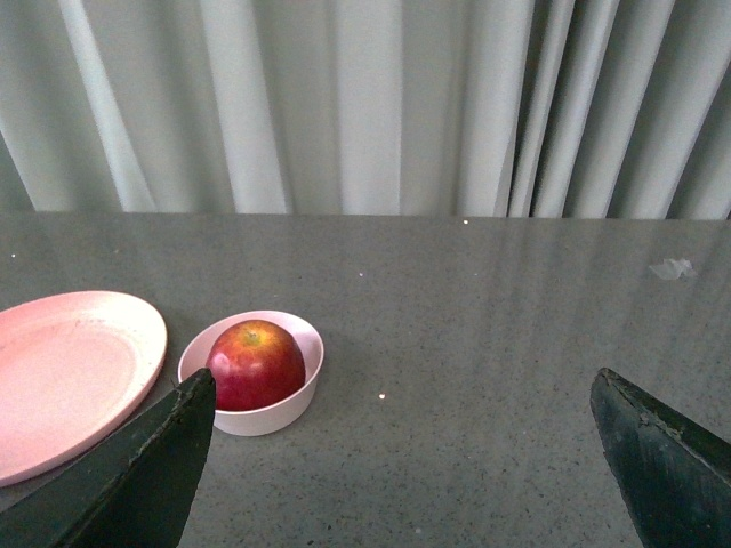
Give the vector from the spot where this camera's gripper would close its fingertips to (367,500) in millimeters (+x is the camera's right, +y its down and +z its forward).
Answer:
(-7, 137, 225)

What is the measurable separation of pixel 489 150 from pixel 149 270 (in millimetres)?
491

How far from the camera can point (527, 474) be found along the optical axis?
13.48 inches

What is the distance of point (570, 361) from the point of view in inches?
17.44

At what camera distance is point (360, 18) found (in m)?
0.57

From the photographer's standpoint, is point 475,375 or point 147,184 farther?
point 147,184

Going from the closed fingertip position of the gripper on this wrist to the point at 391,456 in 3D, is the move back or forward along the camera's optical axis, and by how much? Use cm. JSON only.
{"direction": "forward", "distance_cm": 25.5}

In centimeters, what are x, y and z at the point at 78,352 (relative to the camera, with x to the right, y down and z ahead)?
(-28.8, 7.3, 45.2)

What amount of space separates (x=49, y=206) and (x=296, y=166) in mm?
427

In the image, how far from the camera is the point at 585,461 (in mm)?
350

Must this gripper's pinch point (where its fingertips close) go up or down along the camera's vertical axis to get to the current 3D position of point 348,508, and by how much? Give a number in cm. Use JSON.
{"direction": "down", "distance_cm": 14.0}

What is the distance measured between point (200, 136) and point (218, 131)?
0.04 m

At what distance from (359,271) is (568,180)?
1.127 feet

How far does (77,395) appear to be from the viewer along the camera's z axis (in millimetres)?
403

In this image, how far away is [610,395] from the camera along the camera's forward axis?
9.3cm

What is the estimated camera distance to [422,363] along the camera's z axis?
44.2cm

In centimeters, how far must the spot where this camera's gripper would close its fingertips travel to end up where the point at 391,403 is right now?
31.1

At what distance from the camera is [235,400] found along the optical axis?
352 mm

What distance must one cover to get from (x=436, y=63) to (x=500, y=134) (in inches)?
5.03

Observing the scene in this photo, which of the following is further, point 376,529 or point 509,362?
point 509,362

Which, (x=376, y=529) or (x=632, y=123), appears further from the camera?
(x=632, y=123)

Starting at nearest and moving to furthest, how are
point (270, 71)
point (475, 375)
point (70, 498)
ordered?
1. point (70, 498)
2. point (475, 375)
3. point (270, 71)

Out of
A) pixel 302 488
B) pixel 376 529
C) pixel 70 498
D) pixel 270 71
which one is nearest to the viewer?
pixel 70 498

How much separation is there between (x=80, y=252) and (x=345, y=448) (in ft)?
1.63

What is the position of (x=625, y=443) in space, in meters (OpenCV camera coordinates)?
(0.051, 0.032, 0.088)

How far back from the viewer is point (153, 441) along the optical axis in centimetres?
7.5

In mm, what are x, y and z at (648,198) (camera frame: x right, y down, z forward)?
(424, -123, 678)
